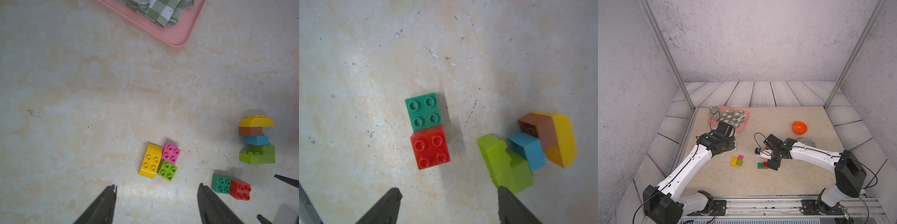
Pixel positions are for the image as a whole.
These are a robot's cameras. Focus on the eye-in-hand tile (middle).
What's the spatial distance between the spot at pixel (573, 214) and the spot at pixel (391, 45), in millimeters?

329 millimeters.

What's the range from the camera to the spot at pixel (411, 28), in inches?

5.3 inches.

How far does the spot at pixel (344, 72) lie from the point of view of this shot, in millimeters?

136 millimeters.

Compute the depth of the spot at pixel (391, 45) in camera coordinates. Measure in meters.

0.136 meters.

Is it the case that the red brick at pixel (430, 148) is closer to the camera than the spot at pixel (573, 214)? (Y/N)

Y.

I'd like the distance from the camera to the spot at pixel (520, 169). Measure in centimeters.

13.2 centimeters.

